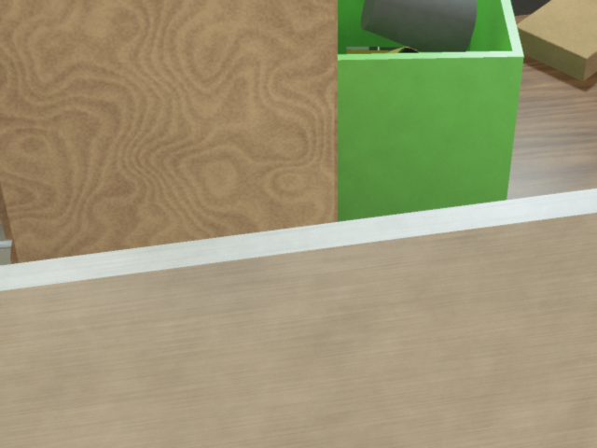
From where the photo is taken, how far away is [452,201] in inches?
54.56

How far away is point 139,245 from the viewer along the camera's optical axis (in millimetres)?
1016

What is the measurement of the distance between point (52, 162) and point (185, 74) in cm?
12.9

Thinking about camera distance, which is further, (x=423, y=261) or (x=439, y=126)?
(x=439, y=126)

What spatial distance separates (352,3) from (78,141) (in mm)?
687

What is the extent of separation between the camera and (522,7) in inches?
76.72

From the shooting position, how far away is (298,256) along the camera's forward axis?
0.701m

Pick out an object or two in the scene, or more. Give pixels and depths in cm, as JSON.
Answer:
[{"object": "cup", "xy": [423, 22], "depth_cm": 134.6}]

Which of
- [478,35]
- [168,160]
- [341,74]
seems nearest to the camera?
[168,160]

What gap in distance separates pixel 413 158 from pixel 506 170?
10.3 cm

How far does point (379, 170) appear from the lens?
1356 millimetres

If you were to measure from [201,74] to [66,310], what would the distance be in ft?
0.886

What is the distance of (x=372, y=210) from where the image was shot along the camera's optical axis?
139.4 cm

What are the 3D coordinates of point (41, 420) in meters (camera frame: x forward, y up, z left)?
(0.755, -0.118, 0.154)

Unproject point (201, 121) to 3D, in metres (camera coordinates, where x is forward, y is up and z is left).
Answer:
(0.939, 0.076, 0.073)

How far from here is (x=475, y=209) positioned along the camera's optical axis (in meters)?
0.722

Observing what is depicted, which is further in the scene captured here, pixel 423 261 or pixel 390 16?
pixel 390 16

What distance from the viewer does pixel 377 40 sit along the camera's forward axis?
1590 mm
